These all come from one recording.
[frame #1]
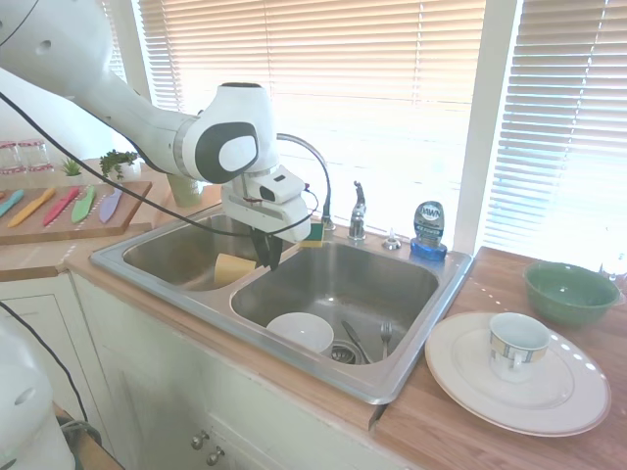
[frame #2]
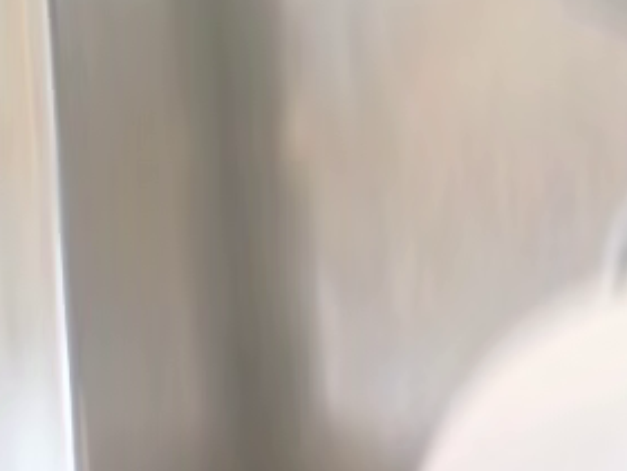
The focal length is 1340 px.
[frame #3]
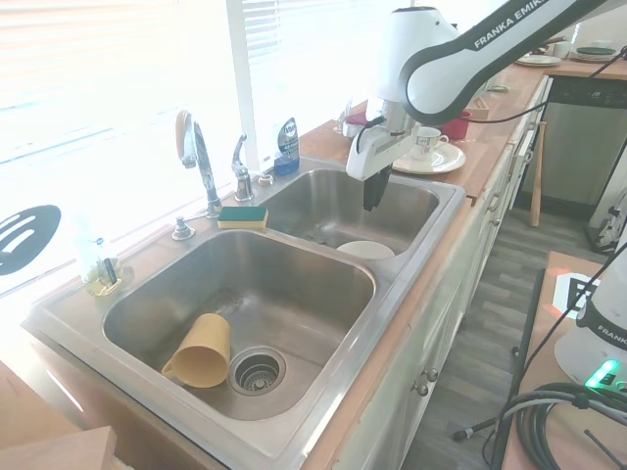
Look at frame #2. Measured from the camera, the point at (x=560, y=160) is 437 mm away.
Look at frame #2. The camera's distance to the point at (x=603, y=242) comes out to 431 mm.
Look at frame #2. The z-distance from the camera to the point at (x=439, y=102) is 445 mm.
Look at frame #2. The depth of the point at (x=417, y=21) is 450 mm.
